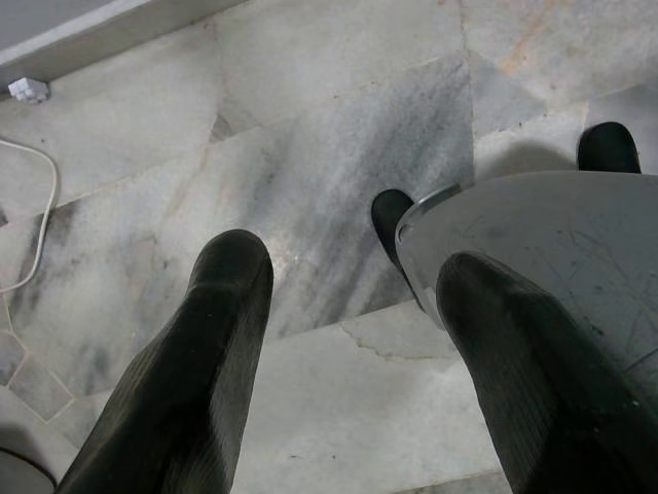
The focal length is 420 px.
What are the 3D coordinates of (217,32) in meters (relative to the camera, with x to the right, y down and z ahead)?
(-0.174, -0.317, 0.617)

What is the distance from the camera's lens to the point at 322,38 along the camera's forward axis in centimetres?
60.4

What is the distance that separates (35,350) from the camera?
71.6 cm

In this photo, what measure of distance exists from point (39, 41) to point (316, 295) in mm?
521

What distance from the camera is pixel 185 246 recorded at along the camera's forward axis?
66.7 centimetres

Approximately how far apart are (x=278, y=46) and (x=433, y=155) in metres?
0.280

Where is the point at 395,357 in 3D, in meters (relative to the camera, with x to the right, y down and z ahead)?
(0.096, 0.176, 0.649)

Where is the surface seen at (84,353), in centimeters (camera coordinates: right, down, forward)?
(-42.6, 18.6, 70.6)

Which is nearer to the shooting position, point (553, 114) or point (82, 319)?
point (553, 114)

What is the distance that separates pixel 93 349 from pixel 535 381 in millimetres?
793

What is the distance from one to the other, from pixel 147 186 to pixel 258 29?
29.6cm

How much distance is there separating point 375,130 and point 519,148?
20.8cm

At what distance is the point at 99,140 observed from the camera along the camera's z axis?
658mm

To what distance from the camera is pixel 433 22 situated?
586mm

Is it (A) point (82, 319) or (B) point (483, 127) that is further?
(A) point (82, 319)

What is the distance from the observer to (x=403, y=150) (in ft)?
2.012

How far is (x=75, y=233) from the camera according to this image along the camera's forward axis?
2.242ft

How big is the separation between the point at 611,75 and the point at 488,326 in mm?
656

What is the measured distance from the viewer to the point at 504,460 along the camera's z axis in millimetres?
75

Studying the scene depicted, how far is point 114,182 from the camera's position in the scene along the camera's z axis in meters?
0.665
